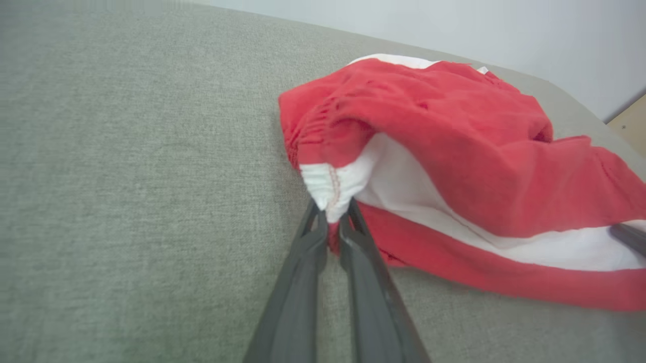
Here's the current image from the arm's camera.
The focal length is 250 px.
Q1. Report the depth value at pixel x=281, y=230.
A1. Roughly 123 millimetres from the viewpoint.

Q2. depth of pixel x=113, y=82
A2. Roughly 147 millimetres.

Q3. I want to know how far pixel x=95, y=61 is from the camera.
A3. Pixel x=95, y=61 sits about 154 millimetres away.

Q4. what is distance of pixel x=190, y=272 to the camera
A4. Estimated at 102 millimetres.

